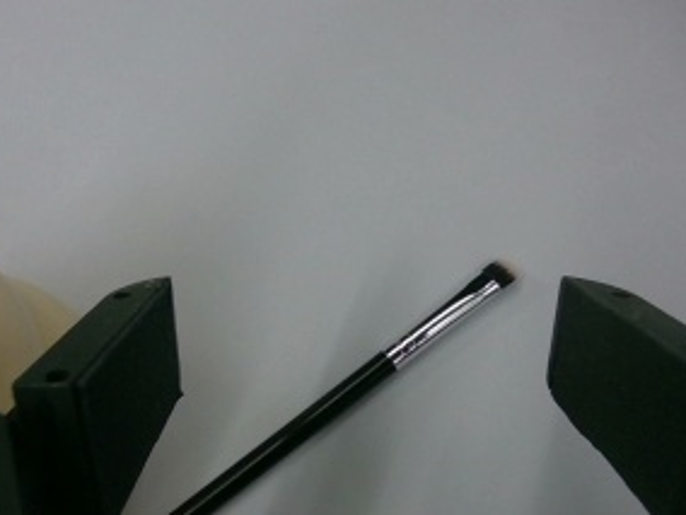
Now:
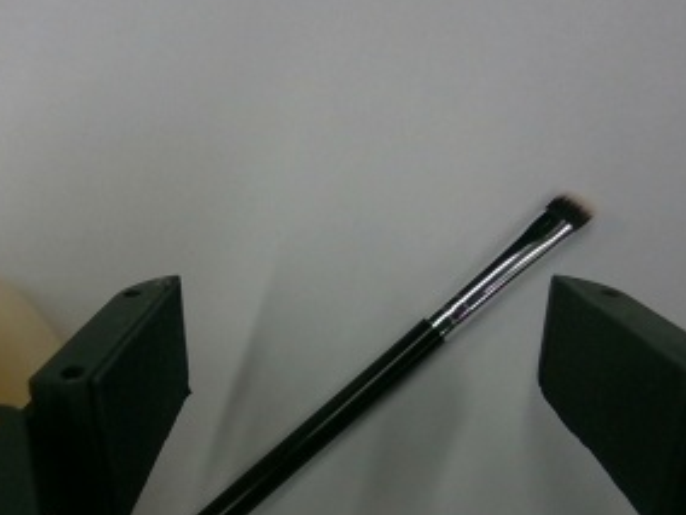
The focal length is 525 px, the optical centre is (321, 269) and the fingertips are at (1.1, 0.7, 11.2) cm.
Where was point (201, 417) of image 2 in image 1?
[203, 416]
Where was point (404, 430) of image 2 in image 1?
[359, 445]
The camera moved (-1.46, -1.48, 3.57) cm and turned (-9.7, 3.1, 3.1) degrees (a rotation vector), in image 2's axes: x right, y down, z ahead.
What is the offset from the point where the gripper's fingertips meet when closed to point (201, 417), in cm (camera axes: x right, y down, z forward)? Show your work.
Match in image 1: (203, 416)
Lens distortion: small
Corrected for the turn = (203, 416) rotated by (9.7, -3.1, -3.1) degrees = (183, 332)
Shift in y = 332 − 417 = -85 px
Pixels from centre = 332 − 269 = 63 px
Depth = (focal length × move down − pixels from centre × move ahead) ÷ shift = (525 × (-1.48) − 63 × 3.57) ÷ (-85) = (-777 − 224.91) ÷ (-85) = -1001.91 ÷ (-85) = 11.8 cm
Right of the camera = (x − centre x) × depth ÷ focal length = (201 − 321) × 11.8 ÷ 525 = -2.7 cm
Down from the camera = (y − centre y) × depth ÷ focal length = (417 − 269) × 11.8 ÷ 525 = 3.3 cm
Offset = (right, down, depth) − fingertips = (-2.7, 3.3, 11.8) − (1.1, 0.7, 11.2) = (-3.8, 2.6, 0.6) cm
Between the fingers? no
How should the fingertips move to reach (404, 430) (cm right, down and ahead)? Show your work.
Match in image 1: (359, 445)
Lens distortion: small
Corrected for the turn = (359, 445) rotated by (9.7, -3.1, -3.1) degrees = (336, 349)
Shift in y = 349 − 430 = -81 px
Pixels from centre = 349 − 269 = 80 px
Depth = (focal length × move down − pixels from centre × move ahead) ÷ shift = (525 × (-1.48) − 80 × 3.57) ÷ (-81) = (-777 − 285.6) ÷ (-81) = -1062.6 ÷ (-81) = 13.1 cm
Right of the camera = (x − centre x) × depth ÷ focal length = (404 − 321) × 13.1 ÷ 525 = 2.1 cm
Down from the camera = (y − centre y) × depth ÷ focal length = (430 − 269) × 13.1 ÷ 525 = 4.0 cm
Offset = (right, down, depth) − fingertips = (2.1, 4.0, 13.1) − (1.1, 0.7, 11.2) = (1.0, 3.3, 1.9) cm
Between the fingers? no
